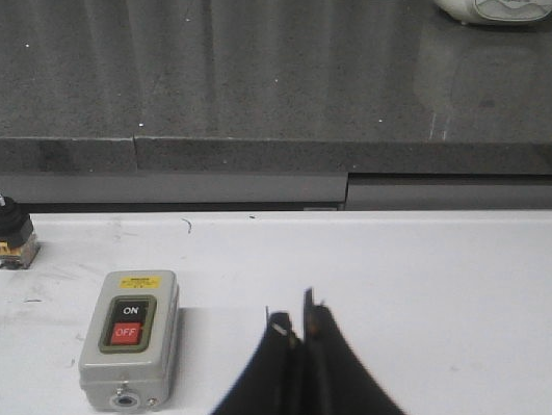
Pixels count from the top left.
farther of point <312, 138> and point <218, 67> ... point <218, 67>
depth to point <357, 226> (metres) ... 0.565
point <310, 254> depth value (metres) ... 0.524
